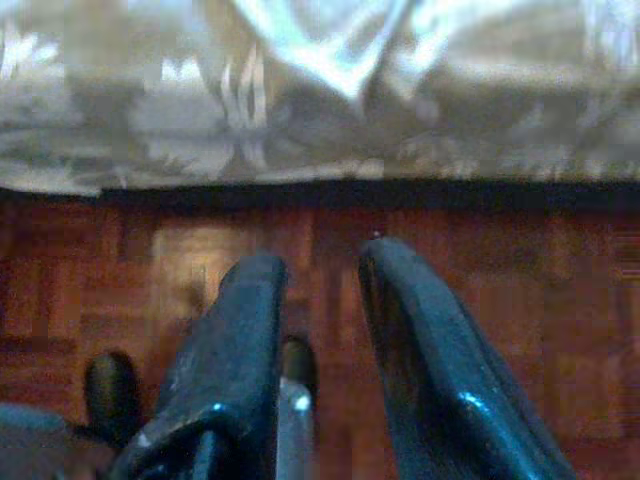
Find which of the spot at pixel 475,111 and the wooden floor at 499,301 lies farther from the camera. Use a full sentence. Of the spot at pixel 475,111 and the wooden floor at 499,301, the camera is farther from the wooden floor at 499,301.
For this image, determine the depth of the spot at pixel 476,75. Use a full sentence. The spot at pixel 476,75 lies at roughly 31.4 centimeters from the camera.
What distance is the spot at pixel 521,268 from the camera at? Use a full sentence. Relative to the camera, the spot at pixel 521,268 sits at a depth of 67.9 centimeters.
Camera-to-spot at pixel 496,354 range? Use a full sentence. The spot at pixel 496,354 sits 6.1 centimeters from the camera.
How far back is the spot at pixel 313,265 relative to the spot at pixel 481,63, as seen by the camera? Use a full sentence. How much farther the spot at pixel 313,265 is than the spot at pixel 481,63 from the camera: 38.4 centimeters.
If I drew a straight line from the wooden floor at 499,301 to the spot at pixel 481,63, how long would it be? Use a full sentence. The distance of the wooden floor at 499,301 from the spot at pixel 481,63 is about 48.6 centimeters.
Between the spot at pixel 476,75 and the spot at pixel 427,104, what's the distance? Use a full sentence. From the spot at pixel 476,75 to the spot at pixel 427,104 it is 4.6 centimeters.
